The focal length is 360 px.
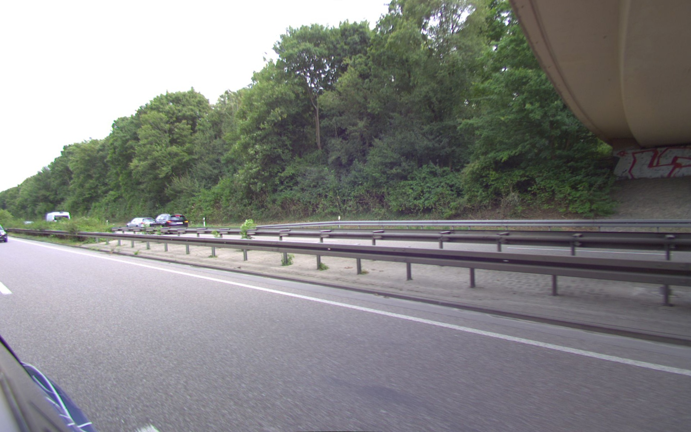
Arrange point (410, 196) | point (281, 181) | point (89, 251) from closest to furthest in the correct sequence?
point (89, 251) → point (410, 196) → point (281, 181)

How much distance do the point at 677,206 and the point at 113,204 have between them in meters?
83.1

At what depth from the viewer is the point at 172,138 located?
5462 centimetres

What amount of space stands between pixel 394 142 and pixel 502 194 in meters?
9.09

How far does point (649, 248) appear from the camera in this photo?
247 inches

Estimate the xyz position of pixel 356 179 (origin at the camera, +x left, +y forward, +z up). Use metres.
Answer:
(-1.45, 30.99, 2.93)

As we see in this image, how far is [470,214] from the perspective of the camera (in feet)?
79.5

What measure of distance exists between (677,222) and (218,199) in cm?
4239

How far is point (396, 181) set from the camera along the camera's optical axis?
91.1ft

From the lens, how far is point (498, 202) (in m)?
24.0

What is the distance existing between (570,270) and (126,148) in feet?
230

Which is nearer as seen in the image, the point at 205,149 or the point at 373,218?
the point at 373,218

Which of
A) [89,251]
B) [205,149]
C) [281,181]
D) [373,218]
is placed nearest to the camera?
[89,251]

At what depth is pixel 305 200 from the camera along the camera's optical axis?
111ft

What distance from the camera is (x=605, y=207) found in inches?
744

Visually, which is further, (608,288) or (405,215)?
(405,215)

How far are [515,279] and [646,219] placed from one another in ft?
54.0

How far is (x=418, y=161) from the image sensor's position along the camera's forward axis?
96.5ft

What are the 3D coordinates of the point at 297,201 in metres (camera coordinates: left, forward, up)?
(4.19, 35.14, 1.22)

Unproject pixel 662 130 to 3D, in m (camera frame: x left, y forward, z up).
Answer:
(-15.53, 17.32, 3.96)

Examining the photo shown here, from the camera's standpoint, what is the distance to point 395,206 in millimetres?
27203

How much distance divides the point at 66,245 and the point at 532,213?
29.8 m
